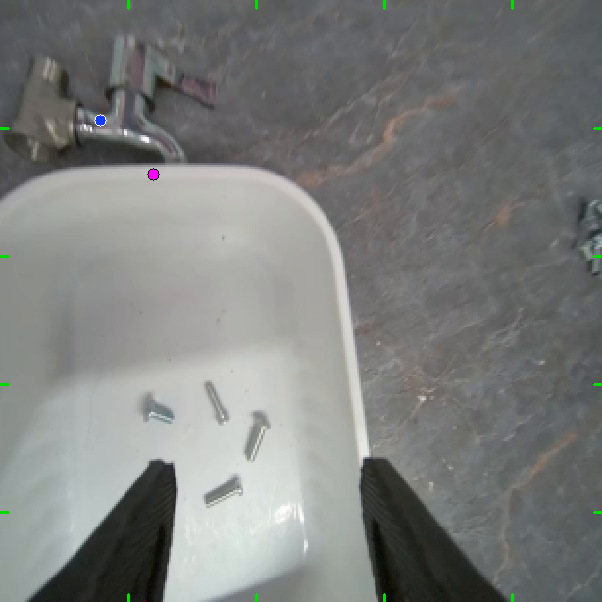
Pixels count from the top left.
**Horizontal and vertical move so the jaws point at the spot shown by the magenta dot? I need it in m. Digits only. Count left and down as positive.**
0.049, -0.064

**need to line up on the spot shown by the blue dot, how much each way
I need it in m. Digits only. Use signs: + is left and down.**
0.094, -0.083

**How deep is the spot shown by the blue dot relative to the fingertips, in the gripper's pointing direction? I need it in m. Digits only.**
0.153

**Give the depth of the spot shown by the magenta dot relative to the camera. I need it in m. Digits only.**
0.152

